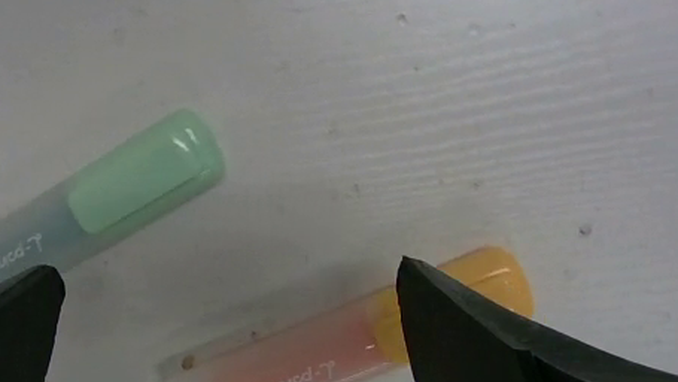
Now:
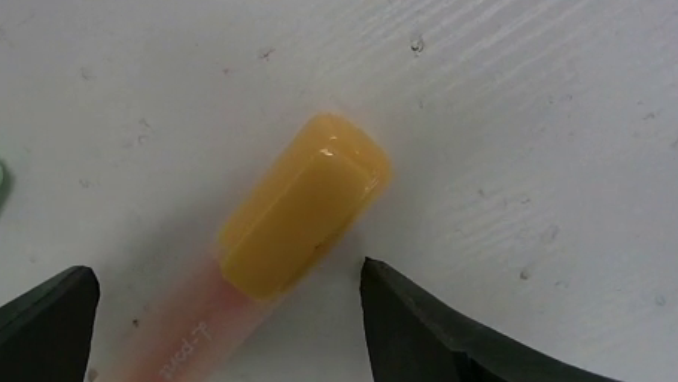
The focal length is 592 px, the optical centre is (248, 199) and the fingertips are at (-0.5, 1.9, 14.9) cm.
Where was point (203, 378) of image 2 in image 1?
out of view
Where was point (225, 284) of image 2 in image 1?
[367, 338]
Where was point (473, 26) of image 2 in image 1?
[629, 235]
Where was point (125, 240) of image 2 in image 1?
[284, 269]
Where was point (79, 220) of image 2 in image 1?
[257, 235]
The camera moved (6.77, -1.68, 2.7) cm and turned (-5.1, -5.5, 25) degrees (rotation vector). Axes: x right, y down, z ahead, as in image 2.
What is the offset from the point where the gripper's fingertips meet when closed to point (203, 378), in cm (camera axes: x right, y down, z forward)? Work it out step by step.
Same point in image 1: out of view, so can't triangulate
Depth by eye ≈ 16.3 cm
Right of the camera = (x - centre x) * depth / focal length = (203 - 248) * 16.3 / 592 = -1.2 cm
Down from the camera = (y - centre y) * depth / focal length = (378 - 199) * 16.3 / 592 = 4.9 cm
From the fingertips = (right, down, depth) - fingertips = (-1.2, 4.9, 16.3) - (-0.5, 1.9, 14.9) = (-0.7, 3.0, 1.4) cm
Between the fingers? no
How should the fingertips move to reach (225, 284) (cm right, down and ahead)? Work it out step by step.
Same point in image 1: (367, 338)
Lens distortion: small
Without the rotation = (367, 338) rotated by (5.1, 5.5, -25) degrees = (461, 212)
Shift in x = 461 - 225 = 236 px
Pixels from centre = 461 - 248 = 213 px
Depth = (focal length * move right - pixels from centre * move ahead) / shift = (592 * 6.77 - 213 * 2.7) / 236 = (4007.84 - 575.1) / 236 = 3432.74 / 236 = 14.5 cm
Right of the camera = (x - centre x) * depth / focal length = (225 - 248) * 14.5 / 592 = -0.6 cm
Down from the camera = (y - centre y) * depth / focal length = (284 - 199) * 14.5 / 592 = 2.1 cm
From the fingertips = (right, down, depth) - fingertips = (-0.6, 2.1, 14.5) - (-0.5, 1.9, 14.9) = (-0.1, 0.2, -0.4) cm
Between the fingers? yes
